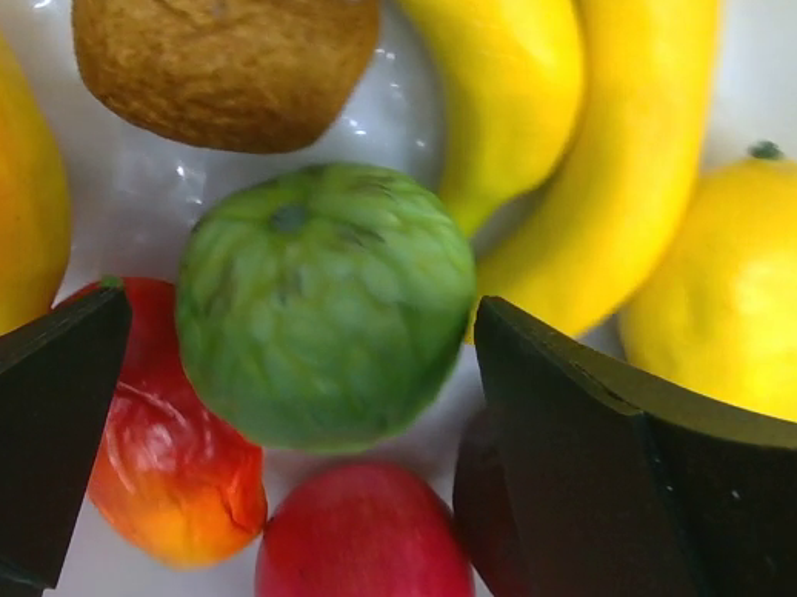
To increase the gap between the yellow lemon near column 733, row 290 and the bumpy green round fruit near column 325, row 305 by moving only the yellow lemon near column 733, row 290, do I sweep it left or right in the image?
right
If we want the yellow lemon near column 733, row 290 and the bumpy green round fruit near column 325, row 305 less likely to touch, which way should the yellow lemon near column 733, row 290 be nudged sideways in the picture, right or left?
right
